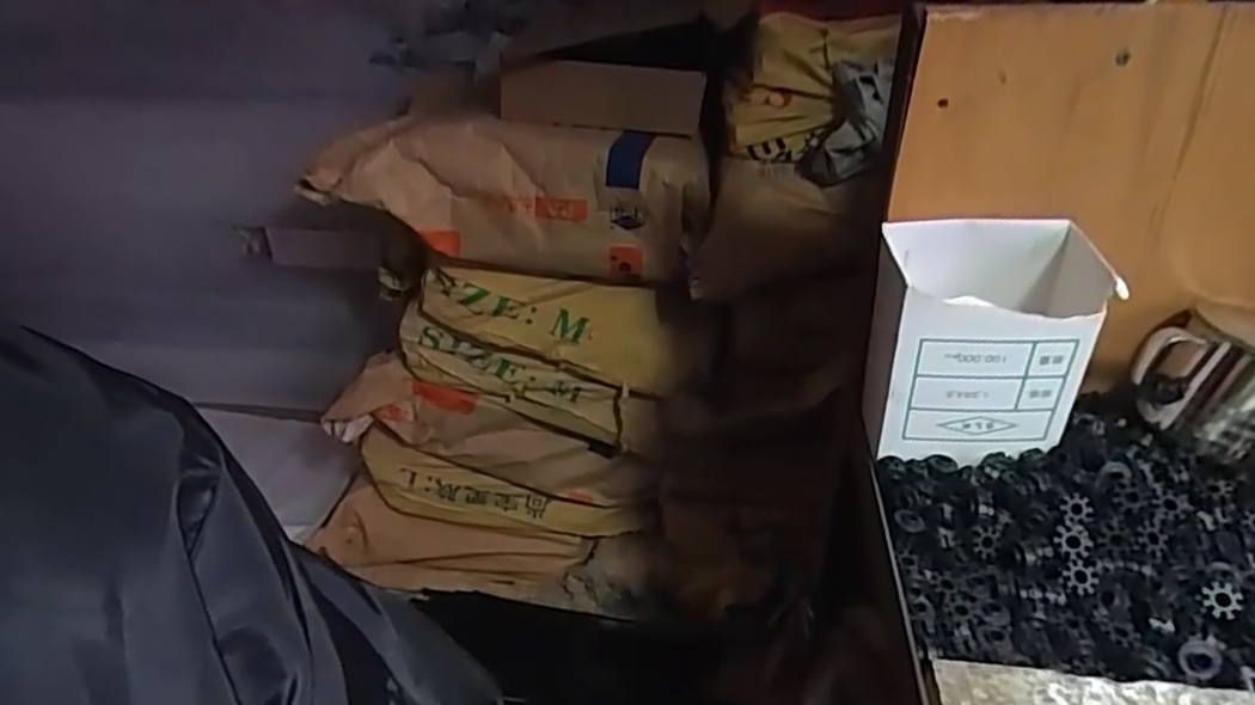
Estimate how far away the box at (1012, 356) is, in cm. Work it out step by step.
Opposite edges: (875, 294), (1129, 294)
Real size ≈ 16.8 cm
Apparent size = 1129 − 875 = 254 px
Focal length ≈ 740 px
Distance = focal length × real size ÷ apparent size = 740 × 16.8 ÷ 254 = 48.9 cm
